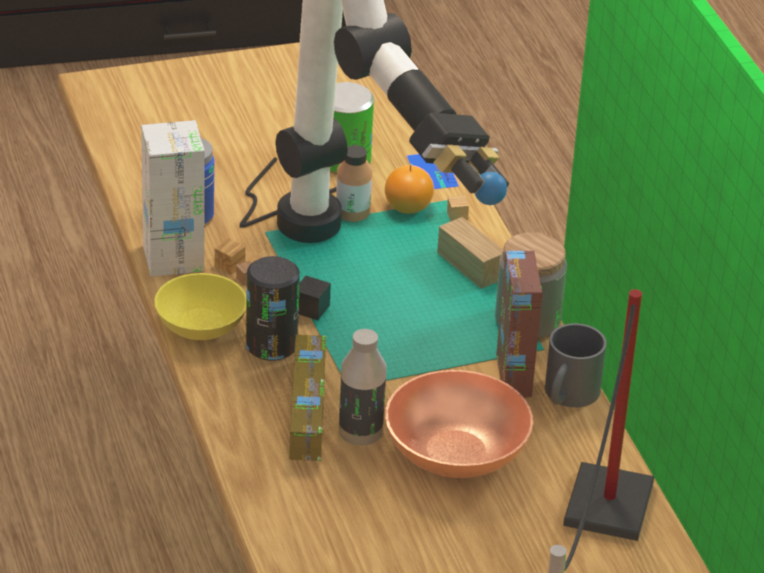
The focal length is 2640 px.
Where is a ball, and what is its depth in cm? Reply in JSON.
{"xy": [492, 189], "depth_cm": 311.1}
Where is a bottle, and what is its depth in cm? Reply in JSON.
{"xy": [362, 391], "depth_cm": 315.9}
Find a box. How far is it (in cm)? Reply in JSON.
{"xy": [519, 321], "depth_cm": 321.8}
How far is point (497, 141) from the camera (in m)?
4.967
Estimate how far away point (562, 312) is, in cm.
441.0
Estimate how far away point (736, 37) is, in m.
5.299
